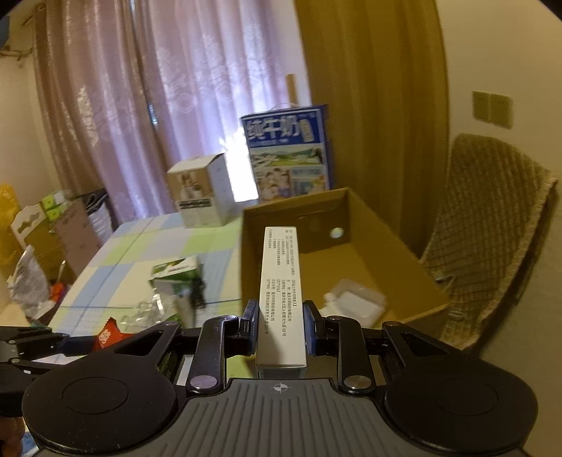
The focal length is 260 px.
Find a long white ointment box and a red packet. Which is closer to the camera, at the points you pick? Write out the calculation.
Long white ointment box: at (281, 292), depth ≈ 13.4 cm
Red packet: at (107, 338), depth ≈ 19.2 cm
Compare the depths: 13.4 < 19.2
Closer: long white ointment box
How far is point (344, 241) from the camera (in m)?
0.549
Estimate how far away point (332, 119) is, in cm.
71.5
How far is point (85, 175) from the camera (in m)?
1.513
